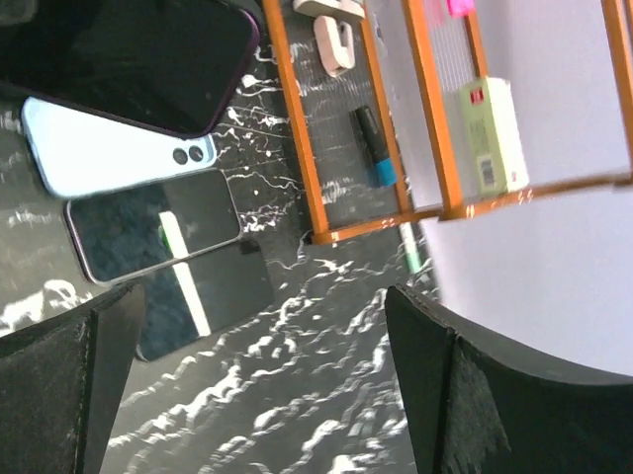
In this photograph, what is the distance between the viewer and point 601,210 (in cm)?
53.9

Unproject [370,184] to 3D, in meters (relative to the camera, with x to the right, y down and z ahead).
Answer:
(0.069, -0.069, 0.570)

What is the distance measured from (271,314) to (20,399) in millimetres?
366

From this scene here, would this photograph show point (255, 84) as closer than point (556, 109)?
Yes

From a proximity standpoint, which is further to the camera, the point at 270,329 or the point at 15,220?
the point at 270,329

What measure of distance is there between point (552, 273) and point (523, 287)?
1.73 inches

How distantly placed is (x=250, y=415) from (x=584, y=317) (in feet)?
1.488

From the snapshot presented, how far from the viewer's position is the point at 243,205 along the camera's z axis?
1.407 feet

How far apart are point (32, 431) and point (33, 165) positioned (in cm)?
28.2

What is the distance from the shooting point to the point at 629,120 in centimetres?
34.4

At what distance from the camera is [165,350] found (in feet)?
1.150

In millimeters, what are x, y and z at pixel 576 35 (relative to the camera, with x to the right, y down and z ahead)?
(291, -227, 502)

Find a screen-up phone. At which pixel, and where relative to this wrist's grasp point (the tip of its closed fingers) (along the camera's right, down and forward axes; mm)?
(152, 222), offset (-119, -31, 203)

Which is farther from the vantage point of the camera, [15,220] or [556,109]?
[556,109]

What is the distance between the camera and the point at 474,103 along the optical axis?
433 mm

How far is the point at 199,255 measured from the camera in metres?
0.381

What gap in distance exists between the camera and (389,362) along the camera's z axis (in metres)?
0.565

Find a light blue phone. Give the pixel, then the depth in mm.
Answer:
(113, 148), 336 mm

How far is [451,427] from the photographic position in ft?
0.317
